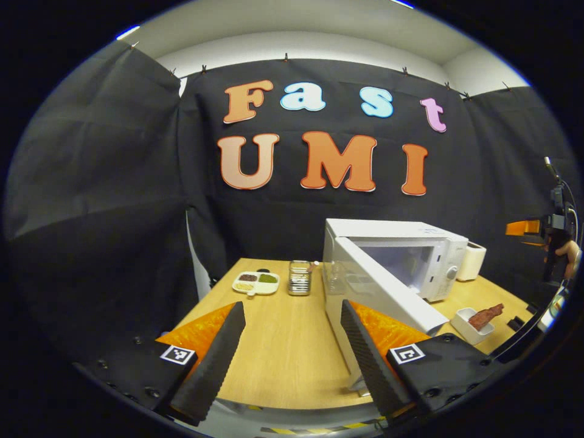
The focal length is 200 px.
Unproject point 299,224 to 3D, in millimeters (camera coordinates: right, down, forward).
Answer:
(37, 28, 933)

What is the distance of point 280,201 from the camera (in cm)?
92.1

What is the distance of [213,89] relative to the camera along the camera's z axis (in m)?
0.850

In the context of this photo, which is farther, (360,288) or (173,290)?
(173,290)

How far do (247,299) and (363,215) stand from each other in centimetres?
66.9

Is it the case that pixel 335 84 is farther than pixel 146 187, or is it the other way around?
pixel 335 84

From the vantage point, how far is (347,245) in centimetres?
38.8

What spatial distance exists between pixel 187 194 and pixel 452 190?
1.532m

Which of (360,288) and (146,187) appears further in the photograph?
(146,187)

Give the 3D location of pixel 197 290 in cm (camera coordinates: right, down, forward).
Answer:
(-60.7, 51.8, 106.6)

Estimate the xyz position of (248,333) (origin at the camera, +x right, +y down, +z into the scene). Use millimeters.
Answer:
(-105, 312, 386)

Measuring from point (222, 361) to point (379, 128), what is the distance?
3.520 ft

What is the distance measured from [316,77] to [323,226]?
0.941m

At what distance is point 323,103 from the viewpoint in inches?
32.47

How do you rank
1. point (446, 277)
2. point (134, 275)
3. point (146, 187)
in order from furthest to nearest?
point (146, 187) → point (134, 275) → point (446, 277)

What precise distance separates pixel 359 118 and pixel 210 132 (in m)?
0.788

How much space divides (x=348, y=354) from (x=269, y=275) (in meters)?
0.477

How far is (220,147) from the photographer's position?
2.958 ft

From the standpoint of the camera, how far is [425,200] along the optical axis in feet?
2.821

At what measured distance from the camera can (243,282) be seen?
25.15 inches

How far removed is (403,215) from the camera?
0.880m

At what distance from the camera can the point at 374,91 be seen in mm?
783

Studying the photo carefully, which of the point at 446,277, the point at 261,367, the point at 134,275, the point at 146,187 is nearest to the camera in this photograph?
the point at 261,367
